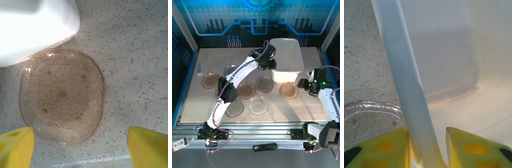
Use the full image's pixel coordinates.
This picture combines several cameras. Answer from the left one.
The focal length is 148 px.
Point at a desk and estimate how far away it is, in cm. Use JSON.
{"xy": [153, 44], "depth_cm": 19.8}
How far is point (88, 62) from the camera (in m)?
0.228
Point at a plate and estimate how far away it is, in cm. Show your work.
Position in the image: (62, 96)
Edge pixels: (55, 141), (68, 49)
Span in the image = √((68 − 55)² + (141 − 49)²) = 93 px
Physical span ≈ 15.5 cm
Distance from the camera = focal length × physical span ÷ span in the image = 148 × 15.5 ÷ 93 = 24.7 cm
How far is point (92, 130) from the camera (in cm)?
22.6
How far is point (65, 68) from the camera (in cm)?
24.0
